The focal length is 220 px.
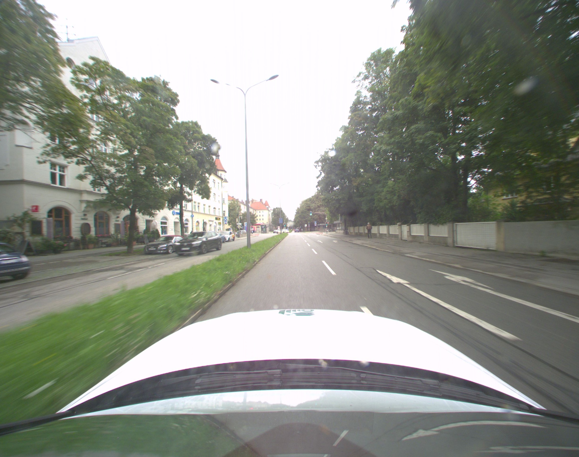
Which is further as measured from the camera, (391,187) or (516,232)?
(391,187)

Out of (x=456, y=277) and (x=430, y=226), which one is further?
(x=430, y=226)

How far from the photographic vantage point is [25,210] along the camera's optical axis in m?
16.0

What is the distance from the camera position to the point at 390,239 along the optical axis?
21620 millimetres

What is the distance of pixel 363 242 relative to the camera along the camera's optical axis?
22.2 m

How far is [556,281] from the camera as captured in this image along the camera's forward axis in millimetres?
5671

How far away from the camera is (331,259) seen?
1042 cm

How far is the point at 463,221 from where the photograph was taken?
14.1m

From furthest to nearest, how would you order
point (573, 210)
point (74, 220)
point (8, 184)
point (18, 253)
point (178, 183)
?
point (178, 183) → point (74, 220) → point (8, 184) → point (573, 210) → point (18, 253)

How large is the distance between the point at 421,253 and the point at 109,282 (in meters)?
14.1

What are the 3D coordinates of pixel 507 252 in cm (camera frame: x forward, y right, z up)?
(1043, 1031, -117)

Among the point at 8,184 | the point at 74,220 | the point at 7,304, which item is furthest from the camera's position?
the point at 74,220

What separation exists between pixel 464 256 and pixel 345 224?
1298 inches

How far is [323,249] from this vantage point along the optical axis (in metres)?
15.1

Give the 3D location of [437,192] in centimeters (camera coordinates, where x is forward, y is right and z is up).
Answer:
(1503, 995, 235)

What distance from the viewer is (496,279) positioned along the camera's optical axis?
6322mm

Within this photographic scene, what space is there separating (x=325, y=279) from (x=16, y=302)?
7.72m

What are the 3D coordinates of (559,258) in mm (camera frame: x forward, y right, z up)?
(8224, 10103, -1159)

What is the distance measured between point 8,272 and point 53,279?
3.82 ft

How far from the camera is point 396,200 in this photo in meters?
20.3

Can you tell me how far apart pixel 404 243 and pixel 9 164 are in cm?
3054

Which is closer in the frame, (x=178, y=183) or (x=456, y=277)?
(x=456, y=277)

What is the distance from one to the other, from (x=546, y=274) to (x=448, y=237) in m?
8.65
